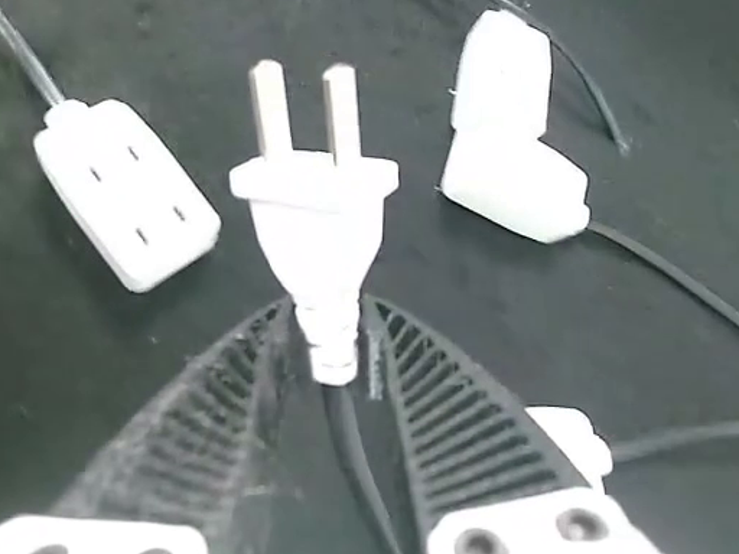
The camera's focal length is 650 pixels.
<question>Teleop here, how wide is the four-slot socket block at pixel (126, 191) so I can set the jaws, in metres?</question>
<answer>about 0.032 metres</answer>
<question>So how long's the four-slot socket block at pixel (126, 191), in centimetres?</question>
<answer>about 5.9 centimetres</answer>
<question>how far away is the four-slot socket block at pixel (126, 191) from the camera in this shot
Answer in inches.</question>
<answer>about 7.2 inches</answer>
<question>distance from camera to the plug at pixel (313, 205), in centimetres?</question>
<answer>about 10.8 centimetres</answer>
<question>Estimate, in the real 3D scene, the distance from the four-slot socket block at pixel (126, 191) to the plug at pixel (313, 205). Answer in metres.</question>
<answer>about 0.097 metres</answer>
